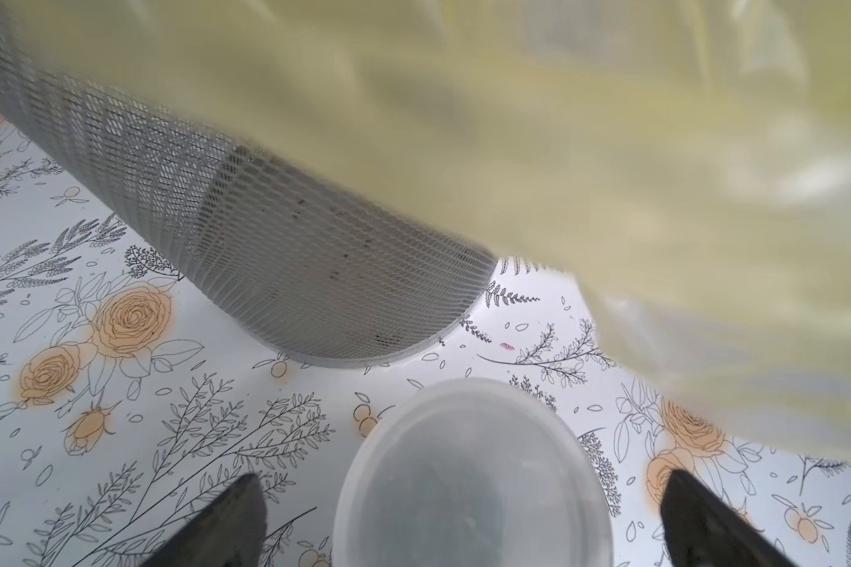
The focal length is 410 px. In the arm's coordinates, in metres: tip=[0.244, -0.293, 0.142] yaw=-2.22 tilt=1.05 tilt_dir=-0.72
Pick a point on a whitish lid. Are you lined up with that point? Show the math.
Whitish lid: at (472, 502)
Where the gripper would land, going straight down: (455, 492)
Gap right in the image ≈ 0.005 m
Gap up in the image ≈ -0.003 m
Image right, in the arm's axes = (cos(yaw), sin(yaw)) = (cos(-2.22), sin(-2.22)) = (-0.605, -0.797)
Image up, in the arm's axes = (-sin(yaw), cos(yaw)) = (0.797, -0.605)
Move = gap right × image right + gap up × image up = 0.005 × (-0.605, -0.797) + (-0.003) × (0.797, -0.605) = (-0.005, -0.002) m
Goal = tip + move = (0.244, -0.293) + (-0.005, -0.002) = (0.239, -0.295) m
Distance to move = √((-0.005)² + (-0.002)²) = 0.005 m
Lined up (within 0.02 m)? 0.005 < 0.02, so yes
